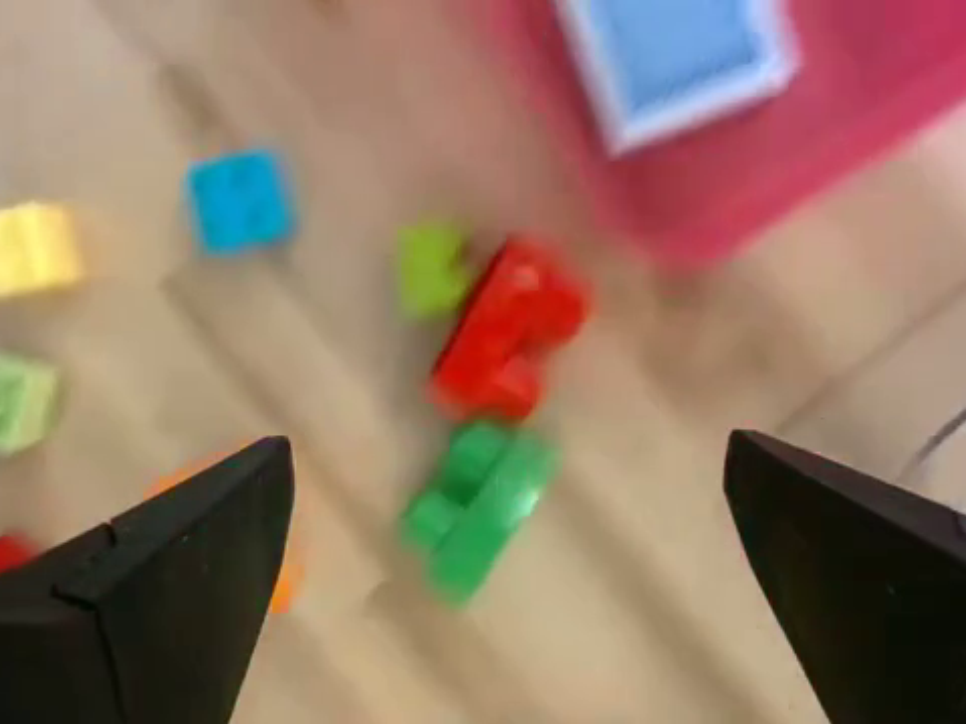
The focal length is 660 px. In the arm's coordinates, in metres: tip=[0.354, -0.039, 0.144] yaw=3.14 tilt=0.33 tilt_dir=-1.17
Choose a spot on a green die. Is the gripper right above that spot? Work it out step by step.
Green die: pixel (3, 386)
Spot straight below the gripper: (540, 389)
Error right in the picture ≈ -0.211 m
Error up in the picture ≈ -0.001 m
Picture right, in the arm's axes = (cos(yaw), sin(yaw)) = (cos(3.14), sin(3.14)) = (-1.000, 0.002)
Picture up, in the arm's axes = (-sin(yaw), cos(yaw)) = (-0.002, -1.000)
Move = error right × picture right + error up × picture up = -0.211 × (-1.000, 0.002) + (-0.001) × (-0.002, -1.000) = (0.211, 0.001) m
New position = tip + move = (0.354, -0.039) + (0.211, 0.001) = (0.565, -0.038) m
Length of the move = √(0.211² + 0.001²) = 0.211 m
Lined up (within 0.02 m)? 0.211 ≥ 0.02, so no
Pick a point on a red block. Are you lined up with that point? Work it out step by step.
Red block: pixel (527, 309)
Spot straight below the gripper: (540, 389)
Error right in the picture ≈ -0.005 m
Error up in the picture ≈ 0.029 m
Picture right, in the arm's axes = (cos(yaw), sin(yaw)) = (cos(3.14), sin(3.14)) = (-1.000, 0.002)
Picture up, in the arm's axes = (-sin(yaw), cos(yaw)) = (-0.002, -1.000)
Move = error right × picture right + error up × picture up = -0.005 × (-1.000, 0.002) + 0.029 × (-0.002, -1.000) = (0.005, -0.029) m
New position = tip + move = (0.354, -0.039) + (0.005, -0.029) = (0.359, -0.068) m
Length of the move = √(0.005² + (-0.029)²) = 0.029 m
Lined up (within 0.02 m)? 0.029 ≥ 0.02, so no
